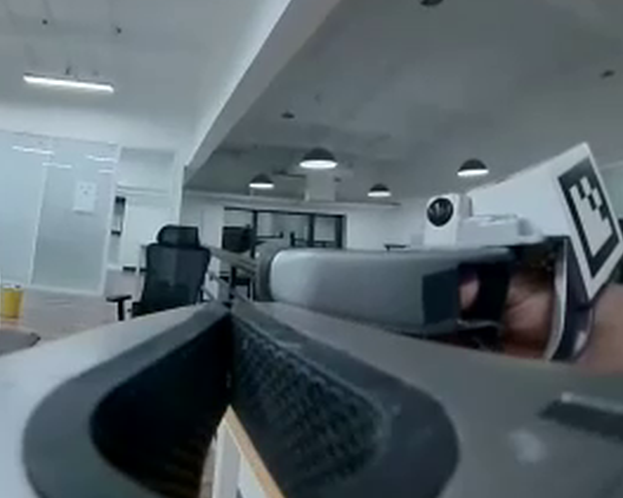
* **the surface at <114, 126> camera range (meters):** 4.62
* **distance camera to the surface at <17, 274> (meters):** 4.08
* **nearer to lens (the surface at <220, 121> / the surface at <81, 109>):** surface at <220, 121>
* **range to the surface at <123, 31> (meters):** 3.41
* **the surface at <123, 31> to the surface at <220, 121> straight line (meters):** 2.15
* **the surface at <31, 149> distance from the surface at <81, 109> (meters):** 1.00
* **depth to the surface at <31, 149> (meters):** 4.04
